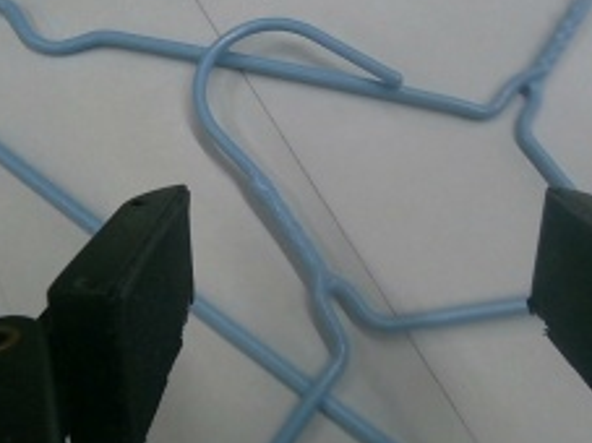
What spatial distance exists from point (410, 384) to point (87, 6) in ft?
0.52

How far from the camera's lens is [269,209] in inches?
6.67

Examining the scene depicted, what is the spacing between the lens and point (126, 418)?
0.241 feet

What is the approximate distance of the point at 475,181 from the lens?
0.17m

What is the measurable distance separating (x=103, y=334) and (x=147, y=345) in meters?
0.01

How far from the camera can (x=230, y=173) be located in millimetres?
173

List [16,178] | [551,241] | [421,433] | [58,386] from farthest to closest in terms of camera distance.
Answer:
[16,178]
[421,433]
[551,241]
[58,386]

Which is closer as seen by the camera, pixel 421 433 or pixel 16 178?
pixel 421 433

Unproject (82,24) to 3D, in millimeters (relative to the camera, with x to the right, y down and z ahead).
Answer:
(-72, -66, 189)

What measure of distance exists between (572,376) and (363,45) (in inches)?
4.68

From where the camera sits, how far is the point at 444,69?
0.18m

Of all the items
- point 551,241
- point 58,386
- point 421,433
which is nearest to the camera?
point 58,386

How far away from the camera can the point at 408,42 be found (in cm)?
18.7

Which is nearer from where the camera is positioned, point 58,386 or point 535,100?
point 58,386

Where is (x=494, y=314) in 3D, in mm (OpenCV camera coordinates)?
(56, 26, 159)

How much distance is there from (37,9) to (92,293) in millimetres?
159

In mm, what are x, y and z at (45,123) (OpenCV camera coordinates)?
(-78, -31, 178)

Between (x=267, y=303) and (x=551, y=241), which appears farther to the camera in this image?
(x=267, y=303)

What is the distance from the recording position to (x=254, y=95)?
18.1 centimetres

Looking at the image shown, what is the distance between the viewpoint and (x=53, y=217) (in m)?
0.17

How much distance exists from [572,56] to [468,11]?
0.04m

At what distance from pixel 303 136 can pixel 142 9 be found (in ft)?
0.24

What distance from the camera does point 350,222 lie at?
168 millimetres
